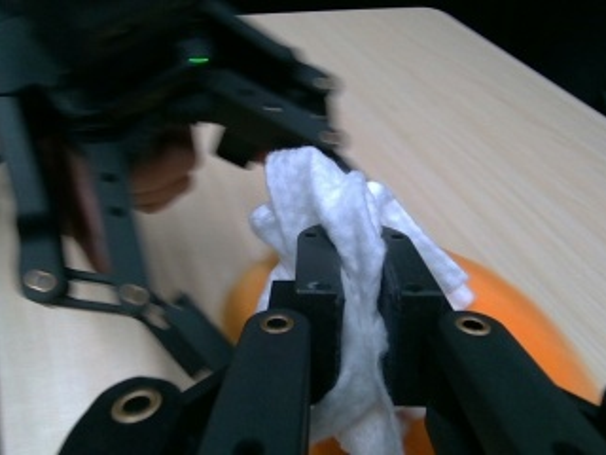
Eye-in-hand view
<question>the depth at the spot at <472, 46>? In m, please. Roughly is fine.</question>
<answer>0.55</answer>
<question>From the camera, how far is the spot at <254, 133>? In m, please. Roughly is fine.</question>
<answer>0.15</answer>
<question>The spot at <158, 23> or the spot at <368, 306>: which one is farther away from the camera?</question>
<answer>spot at <158, 23></answer>
<question>I'd like the distance from the camera to the white wipe near <353, 215>. In m, please. Roughly is fine.</question>
<answer>0.09</answer>
<question>Please report how much more distance separates the camera from the spot at <491, 46> than from the spot at <125, 120>. In m, please. Roughly is fine.</question>
<answer>0.44</answer>
